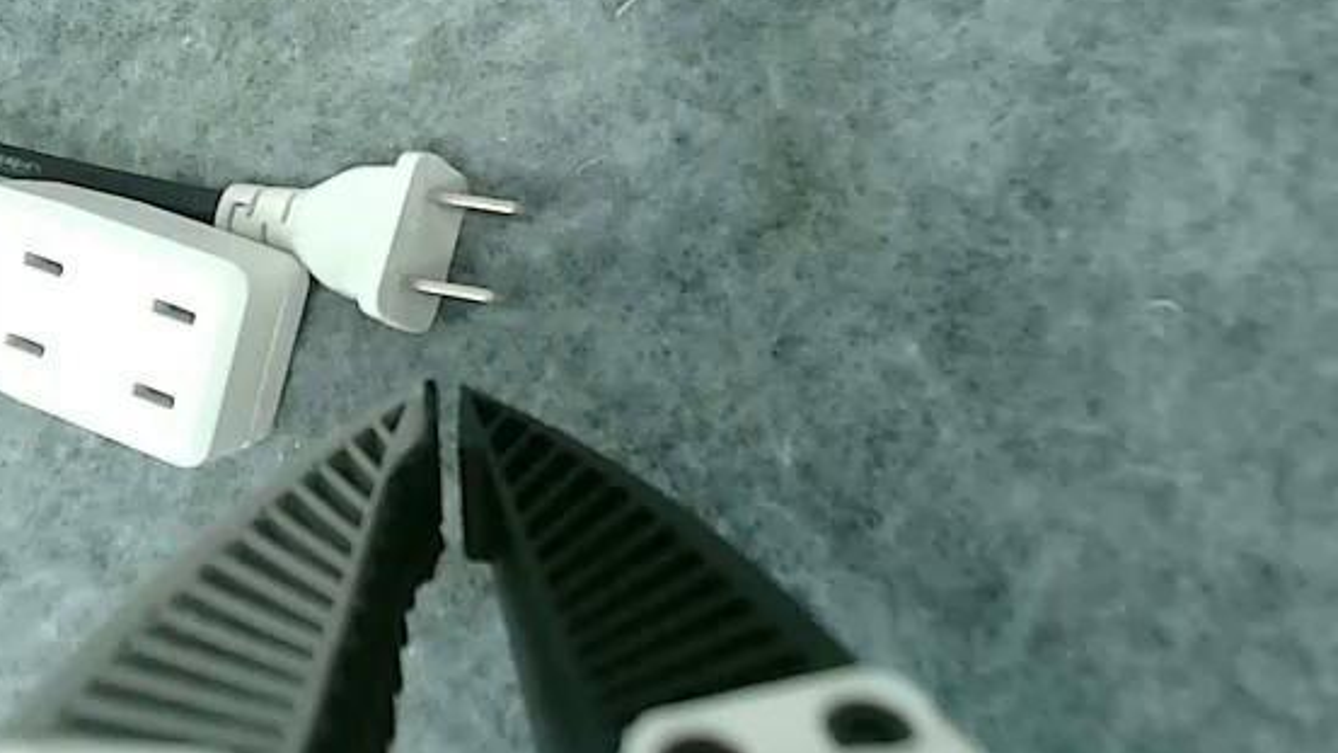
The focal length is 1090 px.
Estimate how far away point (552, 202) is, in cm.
15.7
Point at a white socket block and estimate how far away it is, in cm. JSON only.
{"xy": [119, 320], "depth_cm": 15.1}
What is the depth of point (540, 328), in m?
0.155
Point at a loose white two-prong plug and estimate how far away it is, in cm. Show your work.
Position in the image: (373, 243)
Opposite edges: (331, 288), (412, 153)
Size in pixels = √((412 - 331)² + (288 - 153)²) = 157 px
Physical size ≈ 2.2 cm
Distance from the camera = focal length · physical size / size in pixels = 1090 · 2.2 / 157 = 15.3 cm
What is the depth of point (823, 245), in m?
0.145
